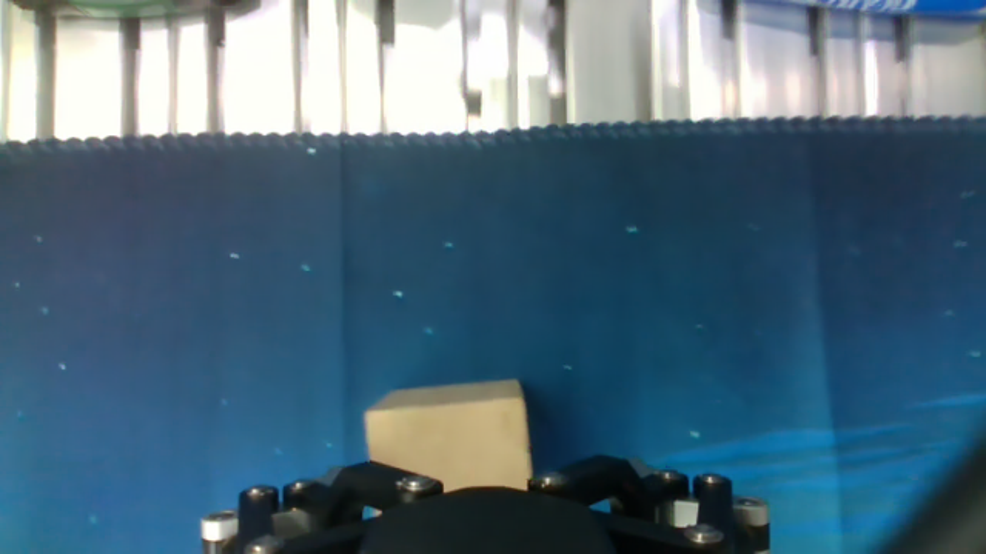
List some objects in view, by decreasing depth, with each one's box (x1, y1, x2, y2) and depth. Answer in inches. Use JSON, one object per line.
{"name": "blue object", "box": [0, 120, 986, 554], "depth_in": 12.5}
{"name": "beige wooden block", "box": [365, 380, 532, 491], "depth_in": 10.2}

